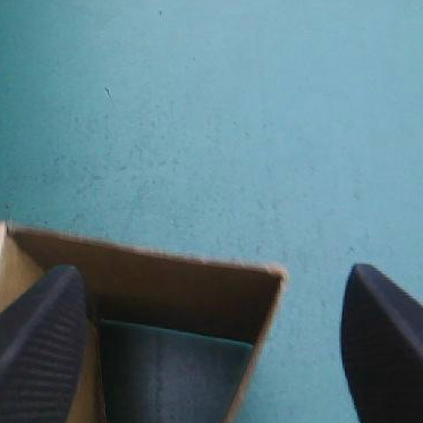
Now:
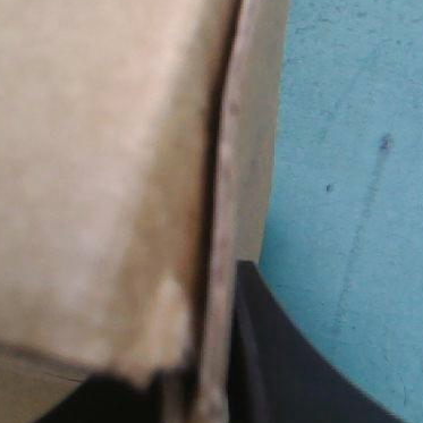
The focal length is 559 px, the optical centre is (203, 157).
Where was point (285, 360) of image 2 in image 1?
on the gripper
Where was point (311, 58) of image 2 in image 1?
[92, 213]
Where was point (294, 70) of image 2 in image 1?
[82, 226]
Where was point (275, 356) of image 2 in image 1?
on the gripper
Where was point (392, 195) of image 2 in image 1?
hidden
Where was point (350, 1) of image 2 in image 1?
[112, 164]
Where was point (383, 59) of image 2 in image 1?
[145, 201]
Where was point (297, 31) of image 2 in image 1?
[78, 195]
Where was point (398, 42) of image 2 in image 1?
[152, 186]
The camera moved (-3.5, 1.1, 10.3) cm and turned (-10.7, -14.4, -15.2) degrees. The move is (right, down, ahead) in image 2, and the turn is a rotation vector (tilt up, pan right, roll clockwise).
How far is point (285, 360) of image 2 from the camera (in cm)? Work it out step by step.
In image 1: it moves with the camera, so can't triangulate
Depth: about 8.2 cm
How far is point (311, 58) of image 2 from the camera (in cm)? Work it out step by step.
In image 1: (92, 213)
Lens distortion: small
With the camera's turn undone = (92, 213) rotated by (10.7, 14.4, 15.2) degrees = (236, 97)
Parallax in x = 236 - 311 = -75 px
Pixels from centre = 236 - 203 = 33 px
Depth = (focal length * move right - pixels from centre * move ahead) / parallax = (559 * (-3.5) - 33 * 10.3) / (-75) = (-1956.5 - 339.9) / (-75) = -2296.4 / (-75) = 30.6 cm
